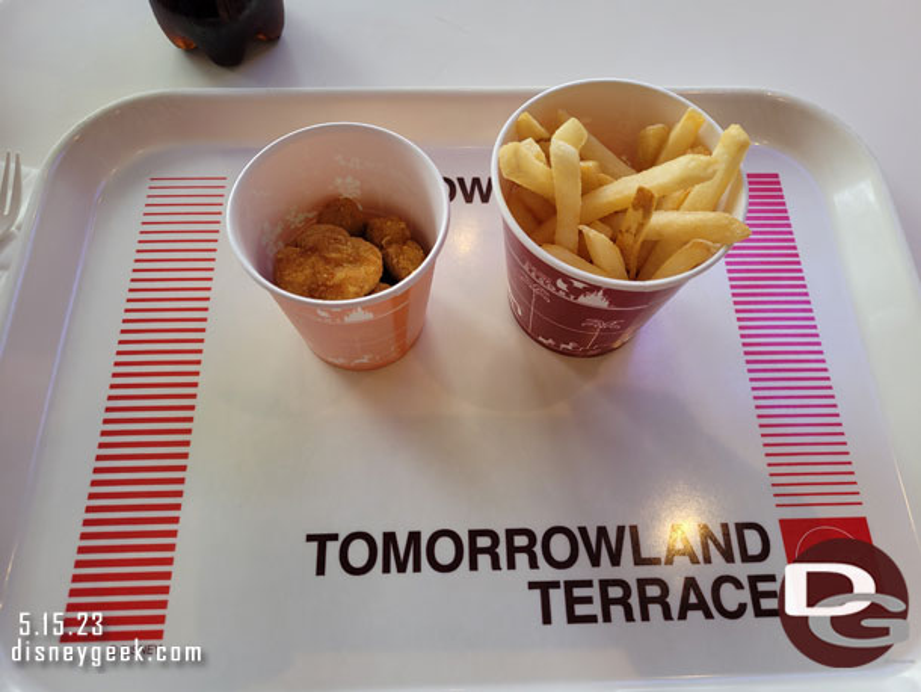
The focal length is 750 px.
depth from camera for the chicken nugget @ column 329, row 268 31.3 cm
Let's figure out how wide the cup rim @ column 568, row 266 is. 9.4 cm
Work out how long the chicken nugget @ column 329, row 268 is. 4.5 cm
